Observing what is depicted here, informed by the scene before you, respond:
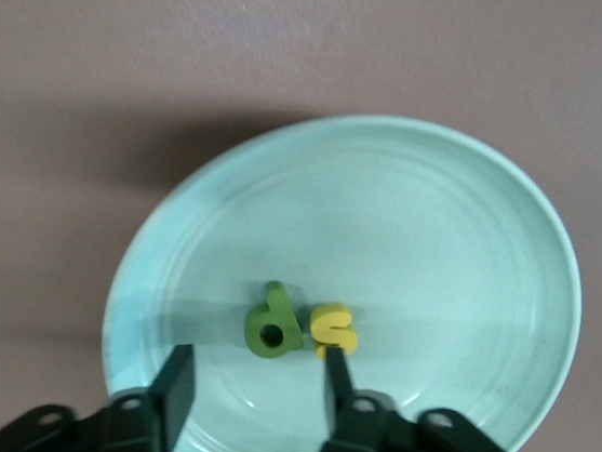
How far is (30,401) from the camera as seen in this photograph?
19.4 cm

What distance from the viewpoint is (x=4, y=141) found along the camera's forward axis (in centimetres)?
15.8

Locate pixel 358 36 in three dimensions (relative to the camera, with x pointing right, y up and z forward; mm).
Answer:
(22, 73, 160)

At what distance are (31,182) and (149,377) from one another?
0.312 feet

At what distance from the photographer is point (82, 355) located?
19.0cm

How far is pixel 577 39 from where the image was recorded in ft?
0.556

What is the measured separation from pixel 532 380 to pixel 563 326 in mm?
30

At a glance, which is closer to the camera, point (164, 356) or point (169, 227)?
point (169, 227)

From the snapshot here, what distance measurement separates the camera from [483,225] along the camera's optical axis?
0.180 metres

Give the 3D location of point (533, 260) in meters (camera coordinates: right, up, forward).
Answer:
(0.100, -0.015, 0.182)

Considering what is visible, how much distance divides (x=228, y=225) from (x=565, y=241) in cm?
13.7

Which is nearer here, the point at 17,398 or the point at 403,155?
the point at 403,155

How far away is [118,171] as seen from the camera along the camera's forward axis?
16.6 cm

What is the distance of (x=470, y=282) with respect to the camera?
190 millimetres

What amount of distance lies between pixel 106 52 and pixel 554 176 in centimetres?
19.4

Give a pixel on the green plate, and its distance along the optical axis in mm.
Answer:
[458,228], 181 mm

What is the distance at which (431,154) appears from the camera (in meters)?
0.164
